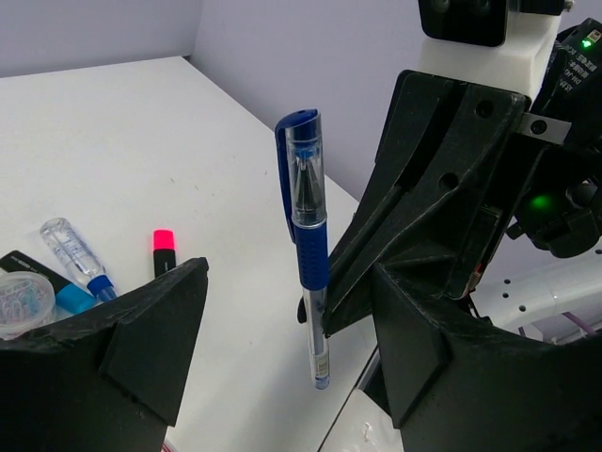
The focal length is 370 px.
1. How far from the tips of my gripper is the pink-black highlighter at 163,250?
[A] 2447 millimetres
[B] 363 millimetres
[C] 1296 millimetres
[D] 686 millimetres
B
